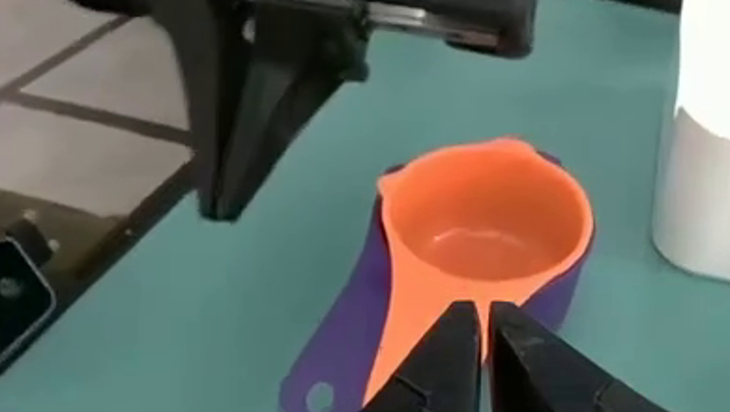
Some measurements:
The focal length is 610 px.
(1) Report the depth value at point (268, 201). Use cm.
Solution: 33.5
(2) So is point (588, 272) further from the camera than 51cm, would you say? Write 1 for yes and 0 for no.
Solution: 0
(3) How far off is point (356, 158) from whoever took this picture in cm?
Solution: 35.9
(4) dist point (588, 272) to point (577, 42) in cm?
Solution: 24.0
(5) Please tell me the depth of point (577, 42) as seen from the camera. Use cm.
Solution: 45.1
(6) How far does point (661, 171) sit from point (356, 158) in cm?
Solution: 16.7
